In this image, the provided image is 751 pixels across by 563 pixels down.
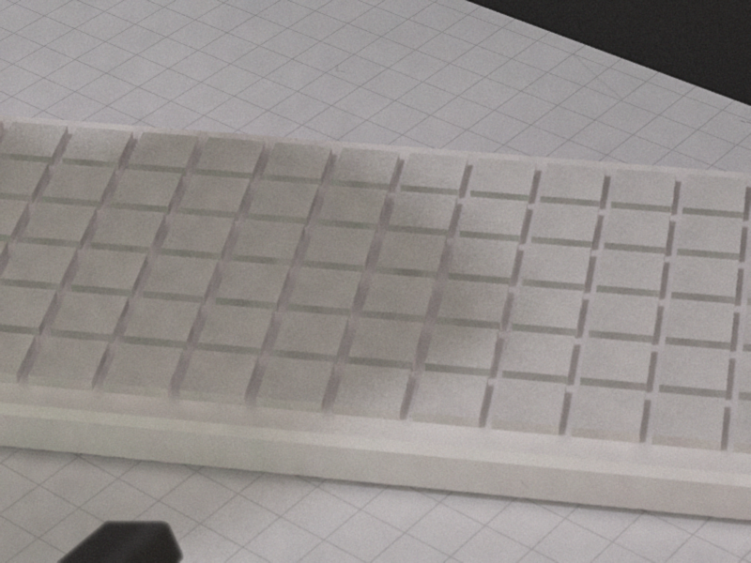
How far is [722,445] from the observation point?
1.851 ft

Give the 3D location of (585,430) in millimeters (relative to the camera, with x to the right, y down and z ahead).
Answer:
(49, 35, 566)

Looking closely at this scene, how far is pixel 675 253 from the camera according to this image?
627mm

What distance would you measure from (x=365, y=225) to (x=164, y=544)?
0.284 m

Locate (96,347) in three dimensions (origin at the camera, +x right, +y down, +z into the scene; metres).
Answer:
(-0.069, 0.016, 0.595)

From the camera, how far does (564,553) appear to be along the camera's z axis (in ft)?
1.825

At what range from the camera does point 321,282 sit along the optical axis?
24.21 inches

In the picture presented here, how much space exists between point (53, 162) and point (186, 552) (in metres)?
0.152

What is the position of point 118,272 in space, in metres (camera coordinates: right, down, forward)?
(-0.066, -0.002, 0.621)

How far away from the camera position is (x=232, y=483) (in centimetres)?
57.9

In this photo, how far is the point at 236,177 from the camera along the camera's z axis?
2.161 feet

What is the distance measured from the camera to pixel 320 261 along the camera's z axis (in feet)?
2.043

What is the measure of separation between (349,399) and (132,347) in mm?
58

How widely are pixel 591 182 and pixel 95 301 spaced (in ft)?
0.455

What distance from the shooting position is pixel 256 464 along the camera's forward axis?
578 mm

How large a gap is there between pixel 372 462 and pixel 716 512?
8.2cm

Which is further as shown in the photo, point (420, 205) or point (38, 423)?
point (420, 205)

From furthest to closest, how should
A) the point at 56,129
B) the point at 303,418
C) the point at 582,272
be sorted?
the point at 56,129 → the point at 582,272 → the point at 303,418

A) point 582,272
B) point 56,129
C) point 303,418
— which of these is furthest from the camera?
point 56,129

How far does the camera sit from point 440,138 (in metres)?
0.700

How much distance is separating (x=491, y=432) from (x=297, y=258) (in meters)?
0.087

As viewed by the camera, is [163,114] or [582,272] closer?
[582,272]
